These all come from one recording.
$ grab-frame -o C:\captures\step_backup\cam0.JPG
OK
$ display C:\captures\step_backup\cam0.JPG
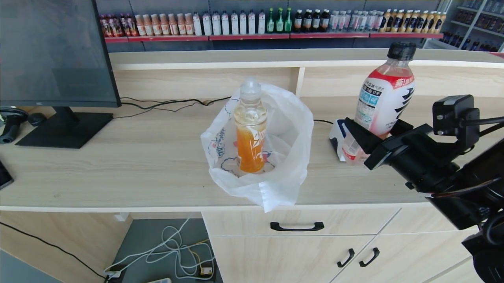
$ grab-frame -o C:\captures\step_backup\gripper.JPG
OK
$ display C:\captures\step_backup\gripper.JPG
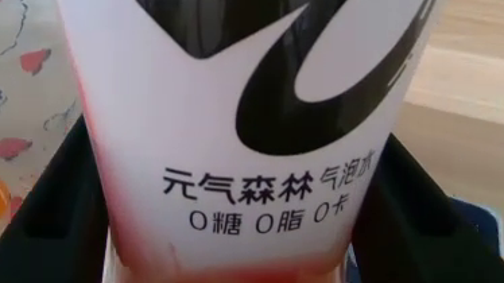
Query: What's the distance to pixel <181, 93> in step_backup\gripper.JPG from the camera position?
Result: That's 6.0cm.
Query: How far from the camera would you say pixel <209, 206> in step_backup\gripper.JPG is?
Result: Roughly 7.3cm from the viewpoint.
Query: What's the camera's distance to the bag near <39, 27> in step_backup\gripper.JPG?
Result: 35.9cm or so.
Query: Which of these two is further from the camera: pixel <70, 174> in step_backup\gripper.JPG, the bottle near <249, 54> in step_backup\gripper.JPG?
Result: Pixel <70, 174> in step_backup\gripper.JPG.
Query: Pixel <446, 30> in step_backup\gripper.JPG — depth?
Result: It's about 51.3cm away.
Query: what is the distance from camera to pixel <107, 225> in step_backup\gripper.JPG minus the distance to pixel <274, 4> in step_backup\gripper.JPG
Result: 4.1cm behind.
